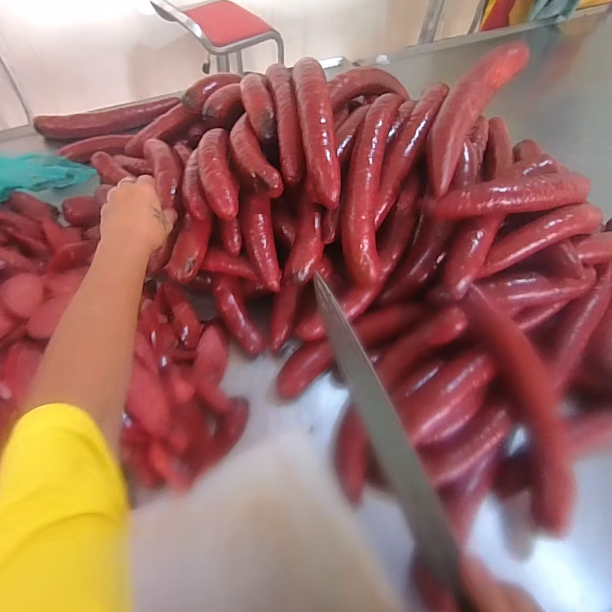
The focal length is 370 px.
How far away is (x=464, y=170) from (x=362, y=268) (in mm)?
175

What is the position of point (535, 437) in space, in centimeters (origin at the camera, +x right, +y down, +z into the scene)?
(24.8, 14.1, 41.8)

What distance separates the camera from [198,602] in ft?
1.178

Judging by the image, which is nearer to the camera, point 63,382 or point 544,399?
point 63,382

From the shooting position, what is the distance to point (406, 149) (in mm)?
453

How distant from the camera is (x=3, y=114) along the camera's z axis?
1539 millimetres

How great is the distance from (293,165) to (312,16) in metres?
2.038

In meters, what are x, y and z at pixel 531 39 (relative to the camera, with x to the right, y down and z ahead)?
(0.698, -0.827, 1.150)

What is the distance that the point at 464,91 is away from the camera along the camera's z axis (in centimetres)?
43.8

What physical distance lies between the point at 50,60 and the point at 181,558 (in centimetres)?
193.4

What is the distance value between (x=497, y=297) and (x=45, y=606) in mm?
463

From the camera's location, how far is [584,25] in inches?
49.70

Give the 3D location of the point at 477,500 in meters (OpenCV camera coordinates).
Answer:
(0.187, 0.212, 0.421)

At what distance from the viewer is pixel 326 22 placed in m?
1.999

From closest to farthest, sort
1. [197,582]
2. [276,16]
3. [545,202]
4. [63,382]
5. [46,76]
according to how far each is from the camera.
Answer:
[63,382] < [197,582] < [545,202] < [46,76] < [276,16]

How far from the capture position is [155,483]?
439mm

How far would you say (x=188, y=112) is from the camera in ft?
1.979

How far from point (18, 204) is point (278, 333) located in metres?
0.468

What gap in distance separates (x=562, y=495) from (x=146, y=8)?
2.208 m

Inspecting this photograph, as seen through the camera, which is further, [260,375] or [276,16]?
[276,16]

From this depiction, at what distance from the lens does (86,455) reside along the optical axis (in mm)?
222

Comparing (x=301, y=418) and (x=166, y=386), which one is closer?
(x=166, y=386)

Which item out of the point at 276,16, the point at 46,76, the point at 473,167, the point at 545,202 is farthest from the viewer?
the point at 276,16
